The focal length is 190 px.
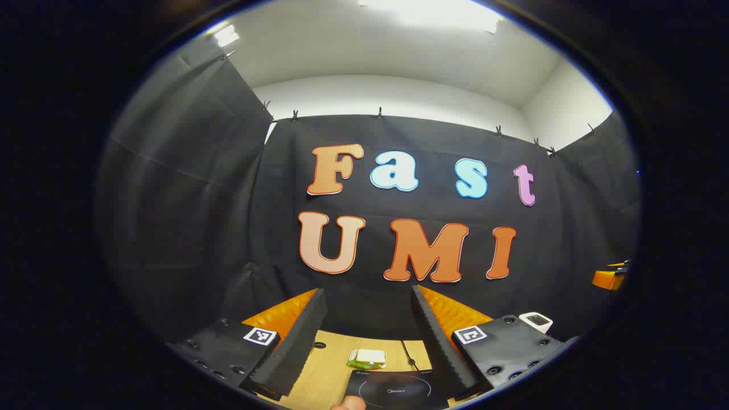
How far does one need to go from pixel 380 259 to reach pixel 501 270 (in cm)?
58.9

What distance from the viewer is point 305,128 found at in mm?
1121

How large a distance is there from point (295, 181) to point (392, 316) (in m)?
0.918

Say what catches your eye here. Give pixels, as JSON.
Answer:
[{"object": "induction cooktop", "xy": [396, 390]}]

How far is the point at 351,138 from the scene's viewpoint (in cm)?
100.6

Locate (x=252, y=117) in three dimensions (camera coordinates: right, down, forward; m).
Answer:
(-0.696, -0.638, 0.846)

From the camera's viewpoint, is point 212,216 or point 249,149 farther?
point 249,149

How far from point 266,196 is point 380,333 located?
98.1 centimetres

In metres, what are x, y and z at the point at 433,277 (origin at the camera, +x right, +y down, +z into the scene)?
(0.295, 0.333, 0.679)

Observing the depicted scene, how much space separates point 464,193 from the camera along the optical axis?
769 mm

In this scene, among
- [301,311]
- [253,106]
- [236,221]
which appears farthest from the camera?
[253,106]

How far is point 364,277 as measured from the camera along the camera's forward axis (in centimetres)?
73.4

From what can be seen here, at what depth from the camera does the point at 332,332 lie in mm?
681

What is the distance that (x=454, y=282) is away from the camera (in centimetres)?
66.3

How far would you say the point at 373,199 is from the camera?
0.828 metres

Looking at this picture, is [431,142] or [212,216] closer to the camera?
[212,216]

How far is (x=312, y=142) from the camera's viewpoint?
104.1 cm

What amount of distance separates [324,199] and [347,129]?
0.553 meters
